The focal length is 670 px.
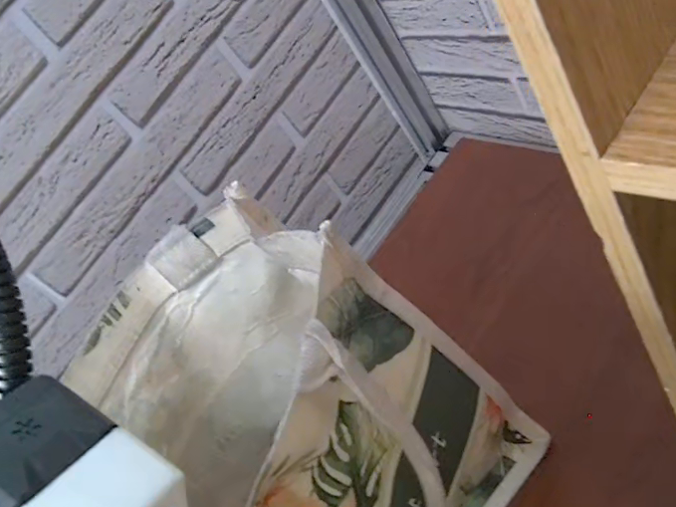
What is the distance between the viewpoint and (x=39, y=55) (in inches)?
22.70

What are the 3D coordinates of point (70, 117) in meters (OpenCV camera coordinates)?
(-0.236, -0.110, 0.601)

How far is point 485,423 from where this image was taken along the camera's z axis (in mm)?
447

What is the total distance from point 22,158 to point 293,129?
0.906 feet

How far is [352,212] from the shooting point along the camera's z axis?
32.07 inches

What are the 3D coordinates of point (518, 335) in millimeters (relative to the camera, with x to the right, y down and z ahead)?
(151, 66, 566)

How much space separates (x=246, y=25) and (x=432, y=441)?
1.470 ft

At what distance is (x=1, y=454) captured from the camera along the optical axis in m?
0.134

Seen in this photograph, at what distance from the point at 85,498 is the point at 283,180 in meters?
0.627

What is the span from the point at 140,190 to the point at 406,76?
32.4cm

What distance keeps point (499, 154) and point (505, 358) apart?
243 millimetres

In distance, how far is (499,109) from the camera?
731mm

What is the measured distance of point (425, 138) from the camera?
0.830m

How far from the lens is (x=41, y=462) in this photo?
13.5cm

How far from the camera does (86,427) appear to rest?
14.3cm

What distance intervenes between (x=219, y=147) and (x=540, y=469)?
421 millimetres

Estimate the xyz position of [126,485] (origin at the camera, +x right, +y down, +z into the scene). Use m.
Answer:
(-0.044, 0.045, 0.135)

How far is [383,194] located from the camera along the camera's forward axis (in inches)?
32.95
